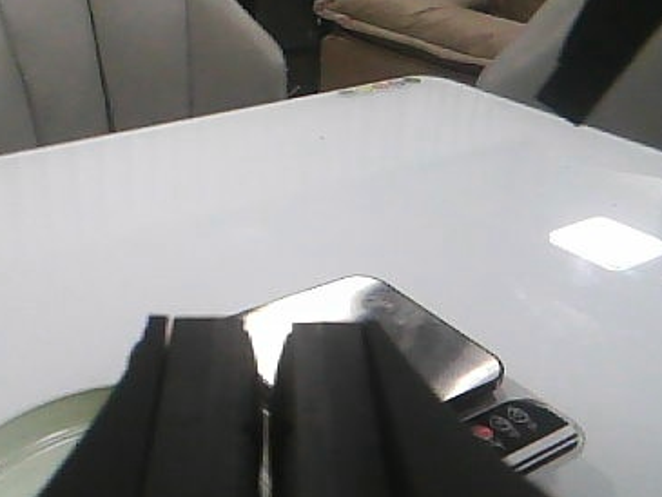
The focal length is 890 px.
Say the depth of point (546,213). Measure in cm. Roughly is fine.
Approximately 84 cm
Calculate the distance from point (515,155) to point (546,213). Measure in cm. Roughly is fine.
Approximately 15 cm
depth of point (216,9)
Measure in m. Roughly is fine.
Approximately 1.27 m
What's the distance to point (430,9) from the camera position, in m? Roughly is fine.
Approximately 1.91 m
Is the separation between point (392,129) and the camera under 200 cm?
Yes
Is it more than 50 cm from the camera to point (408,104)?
Yes
